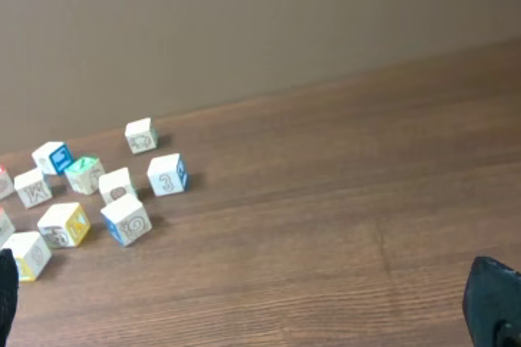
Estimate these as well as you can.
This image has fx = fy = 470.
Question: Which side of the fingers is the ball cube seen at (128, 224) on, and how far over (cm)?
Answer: Left by 10.0 cm.

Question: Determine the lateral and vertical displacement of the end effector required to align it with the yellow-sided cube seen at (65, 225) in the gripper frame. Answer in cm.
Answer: Left by 16.0 cm, then down by 19.9 cm.

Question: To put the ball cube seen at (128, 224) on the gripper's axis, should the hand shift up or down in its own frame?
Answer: Down.

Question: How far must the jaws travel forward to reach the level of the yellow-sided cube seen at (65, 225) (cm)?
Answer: 26.3 cm.

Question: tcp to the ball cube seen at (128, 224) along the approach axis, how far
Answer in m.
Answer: 0.255 m.

